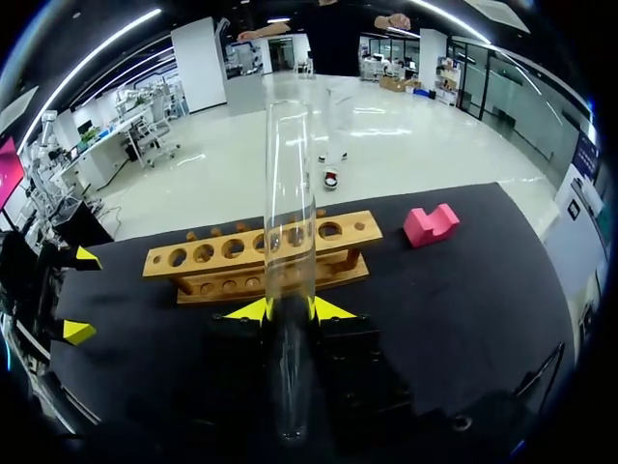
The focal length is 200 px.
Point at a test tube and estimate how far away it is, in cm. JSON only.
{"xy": [291, 203], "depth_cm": 9.0}
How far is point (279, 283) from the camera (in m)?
0.090
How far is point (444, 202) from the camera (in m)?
0.315
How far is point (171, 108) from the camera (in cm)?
360.0
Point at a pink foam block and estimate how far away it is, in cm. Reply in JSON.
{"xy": [426, 229], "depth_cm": 23.0}
